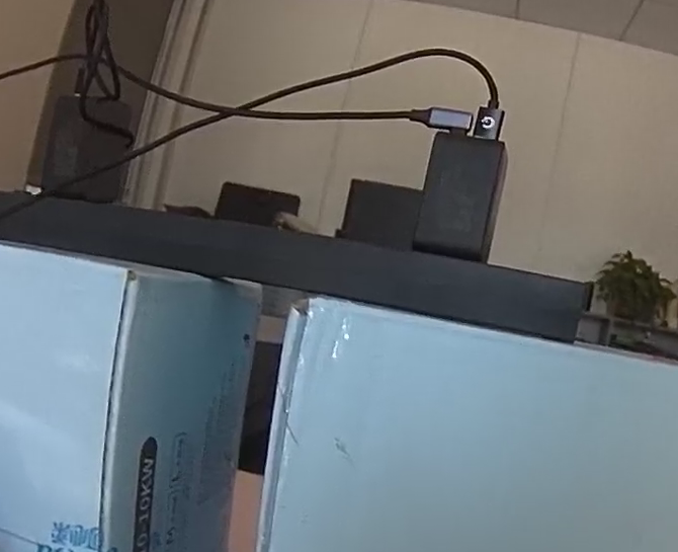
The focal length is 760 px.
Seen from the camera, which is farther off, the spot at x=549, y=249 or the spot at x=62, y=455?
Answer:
spot at x=549, y=249
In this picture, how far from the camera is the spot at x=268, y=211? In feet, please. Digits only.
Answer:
13.6
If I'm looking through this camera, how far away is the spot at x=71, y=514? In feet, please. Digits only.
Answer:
1.1
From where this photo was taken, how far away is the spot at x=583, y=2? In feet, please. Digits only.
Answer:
11.7
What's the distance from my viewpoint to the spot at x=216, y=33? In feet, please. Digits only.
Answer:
14.1
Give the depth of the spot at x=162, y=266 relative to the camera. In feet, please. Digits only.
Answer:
1.4
